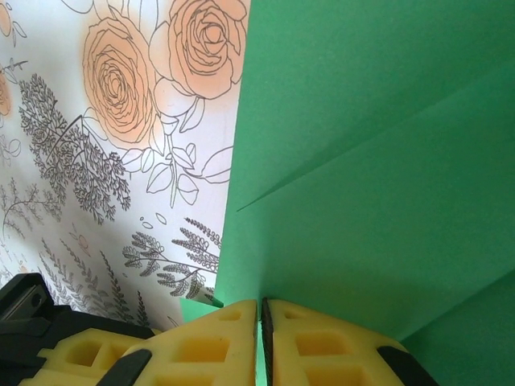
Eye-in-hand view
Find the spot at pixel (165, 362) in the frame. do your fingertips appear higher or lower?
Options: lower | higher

higher

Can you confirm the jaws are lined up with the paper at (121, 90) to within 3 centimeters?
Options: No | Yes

No

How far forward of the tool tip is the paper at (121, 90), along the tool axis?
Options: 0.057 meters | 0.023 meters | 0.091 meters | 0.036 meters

0.036 meters

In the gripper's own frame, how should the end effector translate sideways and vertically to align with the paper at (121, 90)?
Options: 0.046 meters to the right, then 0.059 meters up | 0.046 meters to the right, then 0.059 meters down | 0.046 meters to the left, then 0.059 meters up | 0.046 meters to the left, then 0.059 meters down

0.046 meters to the left, then 0.059 meters up

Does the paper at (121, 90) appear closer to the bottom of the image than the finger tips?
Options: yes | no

no

